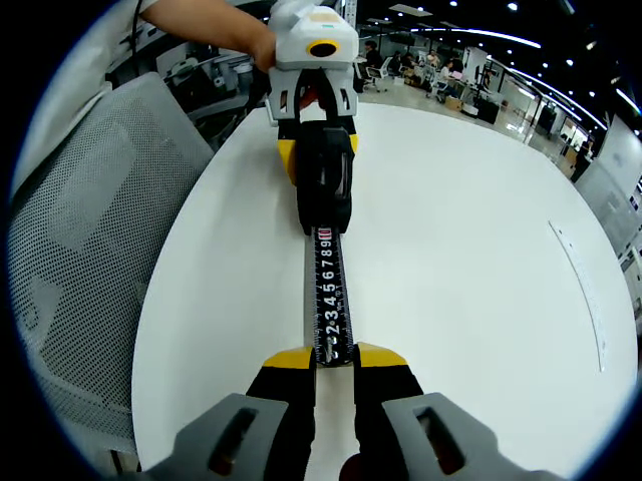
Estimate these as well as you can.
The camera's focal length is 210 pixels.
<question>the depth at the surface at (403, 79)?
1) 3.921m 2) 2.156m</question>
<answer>1) 3.921m</answer>
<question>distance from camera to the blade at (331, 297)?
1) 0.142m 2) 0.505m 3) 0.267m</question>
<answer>1) 0.142m</answer>
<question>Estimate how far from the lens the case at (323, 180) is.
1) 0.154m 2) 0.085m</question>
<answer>1) 0.154m</answer>
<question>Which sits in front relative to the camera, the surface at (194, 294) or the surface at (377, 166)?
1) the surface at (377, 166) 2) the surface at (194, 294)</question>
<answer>2) the surface at (194, 294)</answer>
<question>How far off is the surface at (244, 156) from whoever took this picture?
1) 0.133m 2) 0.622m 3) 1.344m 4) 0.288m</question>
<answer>4) 0.288m</answer>
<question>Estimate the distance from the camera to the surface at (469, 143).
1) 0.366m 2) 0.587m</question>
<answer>1) 0.366m</answer>
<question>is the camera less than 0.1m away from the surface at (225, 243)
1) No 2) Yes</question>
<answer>1) No</answer>
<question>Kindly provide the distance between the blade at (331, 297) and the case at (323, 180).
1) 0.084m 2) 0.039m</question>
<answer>1) 0.084m</answer>
